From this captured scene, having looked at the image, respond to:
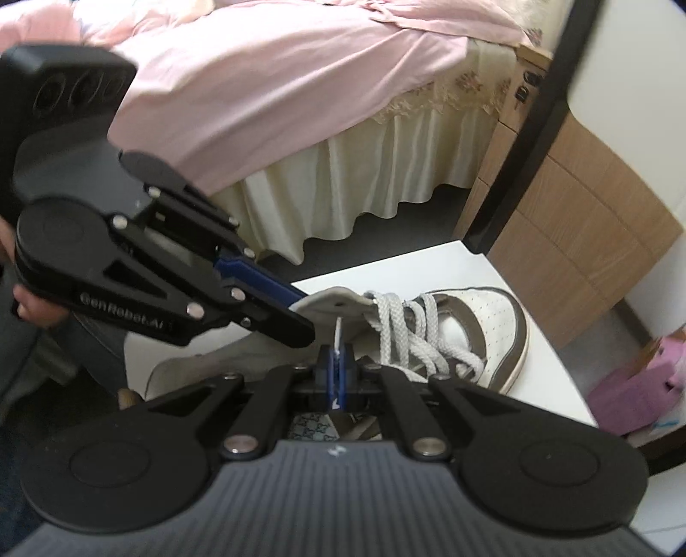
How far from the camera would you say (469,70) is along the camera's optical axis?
52.1 cm

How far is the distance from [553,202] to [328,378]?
1.913 ft

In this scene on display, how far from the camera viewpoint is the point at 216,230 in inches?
6.47

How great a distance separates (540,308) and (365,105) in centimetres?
55.1

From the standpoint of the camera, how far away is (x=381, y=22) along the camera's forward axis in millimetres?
402

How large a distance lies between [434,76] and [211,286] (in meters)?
0.563

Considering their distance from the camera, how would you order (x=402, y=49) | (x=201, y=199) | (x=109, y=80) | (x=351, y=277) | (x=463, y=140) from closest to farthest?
(x=109, y=80), (x=201, y=199), (x=351, y=277), (x=402, y=49), (x=463, y=140)

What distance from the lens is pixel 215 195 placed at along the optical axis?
438 mm

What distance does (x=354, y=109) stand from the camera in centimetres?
44.1

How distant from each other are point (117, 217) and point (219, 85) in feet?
0.997

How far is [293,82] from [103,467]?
0.446 metres

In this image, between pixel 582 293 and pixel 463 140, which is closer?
pixel 582 293

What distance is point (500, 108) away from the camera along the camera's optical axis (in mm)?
643

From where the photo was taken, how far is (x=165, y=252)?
0.120 meters

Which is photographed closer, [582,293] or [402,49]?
[402,49]

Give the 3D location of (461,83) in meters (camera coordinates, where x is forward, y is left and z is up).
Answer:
(0.542, -0.267, 0.403)

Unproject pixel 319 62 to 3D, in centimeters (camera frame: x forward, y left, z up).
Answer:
(37.5, 2.0, 29.8)

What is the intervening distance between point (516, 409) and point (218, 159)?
0.430 m

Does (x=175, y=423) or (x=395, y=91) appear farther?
(x=395, y=91)

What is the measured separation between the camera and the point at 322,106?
1.375 feet

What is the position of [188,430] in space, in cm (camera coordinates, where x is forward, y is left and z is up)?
(5.9, 3.2, -3.3)

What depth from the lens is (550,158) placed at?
44.7 cm

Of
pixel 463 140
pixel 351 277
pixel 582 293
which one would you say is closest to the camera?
pixel 351 277
